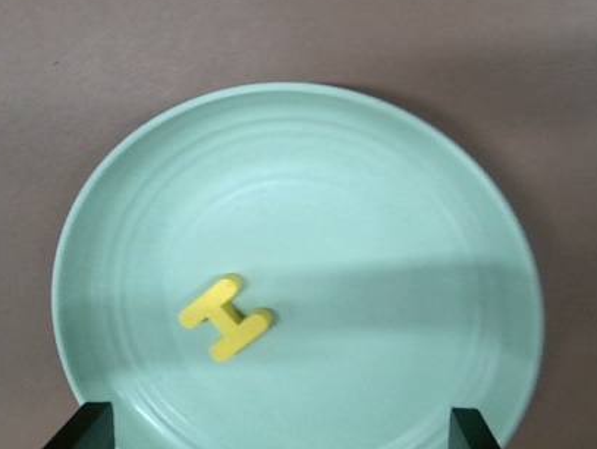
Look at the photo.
Operator: How far away from the viewer does the round pale green plate seen at (x=431, y=229) sit?
Robot: The camera's distance to the round pale green plate seen at (x=431, y=229) comes out to 231 millimetres.
Operator: What is the depth value of the point at (x=165, y=148)?
Robot: The point at (x=165, y=148) lies at roughly 229 millimetres from the camera.
Operator: I'd like to know the distance between the round pale green plate seen at (x=431, y=229) and the point at (x=231, y=220).
Robot: Between the round pale green plate seen at (x=431, y=229) and the point at (x=231, y=220), the distance is 84 millimetres.
